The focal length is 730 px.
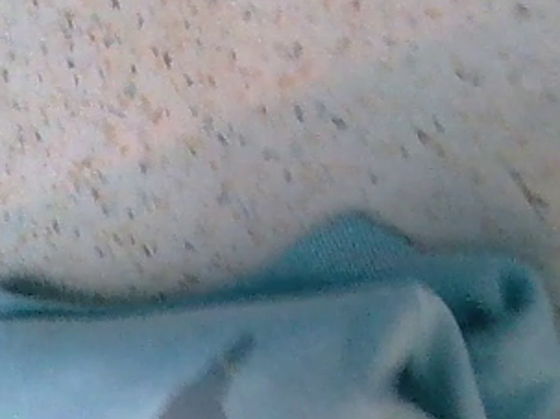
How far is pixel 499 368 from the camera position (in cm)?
12.4

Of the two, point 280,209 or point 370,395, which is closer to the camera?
point 370,395

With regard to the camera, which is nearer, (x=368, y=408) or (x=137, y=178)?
(x=368, y=408)

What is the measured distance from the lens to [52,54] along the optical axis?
178 millimetres

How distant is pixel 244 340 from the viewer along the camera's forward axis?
0.127 meters

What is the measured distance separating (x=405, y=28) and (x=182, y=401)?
7.8cm

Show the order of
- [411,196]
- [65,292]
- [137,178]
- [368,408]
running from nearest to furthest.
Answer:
[368,408], [411,196], [137,178], [65,292]

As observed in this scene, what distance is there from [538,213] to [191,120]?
7.5cm

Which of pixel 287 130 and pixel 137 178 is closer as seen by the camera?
pixel 287 130

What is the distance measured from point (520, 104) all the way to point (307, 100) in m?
0.041

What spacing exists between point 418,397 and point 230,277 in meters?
0.065

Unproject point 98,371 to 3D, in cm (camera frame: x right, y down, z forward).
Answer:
(-3.8, 3.4, 14.7)

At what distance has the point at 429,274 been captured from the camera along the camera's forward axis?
0.133 metres

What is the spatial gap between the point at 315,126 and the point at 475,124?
0.105 ft

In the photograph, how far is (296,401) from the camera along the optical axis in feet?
0.392

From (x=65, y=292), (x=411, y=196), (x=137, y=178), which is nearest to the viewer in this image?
(x=411, y=196)

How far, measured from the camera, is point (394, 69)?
132mm

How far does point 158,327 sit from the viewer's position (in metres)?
0.143

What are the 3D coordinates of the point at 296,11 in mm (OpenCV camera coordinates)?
(3, -36, 139)

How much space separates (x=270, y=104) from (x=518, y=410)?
7.5cm

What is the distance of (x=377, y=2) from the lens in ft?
0.428

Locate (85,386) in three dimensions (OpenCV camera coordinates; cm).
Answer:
(-4.1, 3.7, 14.9)

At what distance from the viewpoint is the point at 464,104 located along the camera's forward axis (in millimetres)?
128
